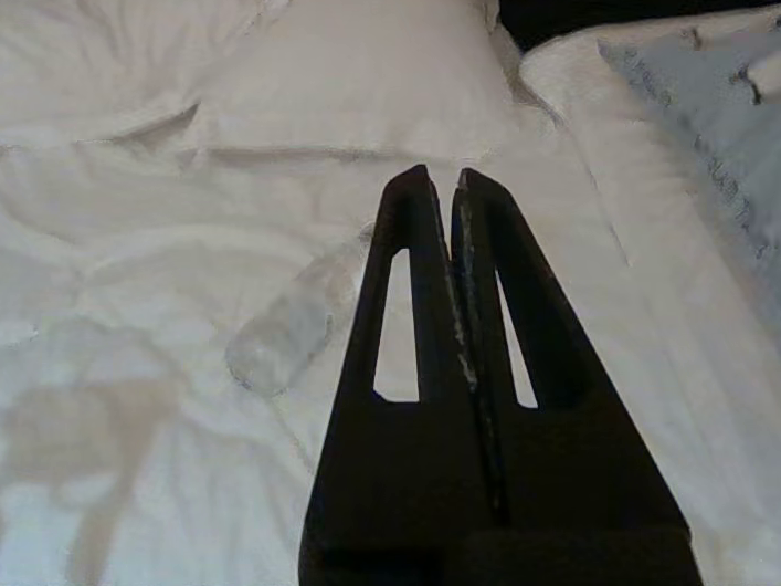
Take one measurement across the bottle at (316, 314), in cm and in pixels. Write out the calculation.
Real size ~ 6.0 cm
Edges: (287, 285), (333, 331)
Size in the image = sqrt((333 - 287)**2 + (331 - 285)**2) = 65 px
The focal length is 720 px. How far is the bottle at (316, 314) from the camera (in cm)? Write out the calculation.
Distance from the camera = focal length * real size / size in the image = 720 * 6.0 / 65 = 66.5 cm
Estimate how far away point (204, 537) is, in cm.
53.7
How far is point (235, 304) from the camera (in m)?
0.726
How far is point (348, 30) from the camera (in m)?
0.905
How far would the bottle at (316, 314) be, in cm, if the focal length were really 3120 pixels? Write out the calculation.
Distance from the camera = focal length * real size / size in the image = 3120 * 6.0 / 65 = 288.0 cm
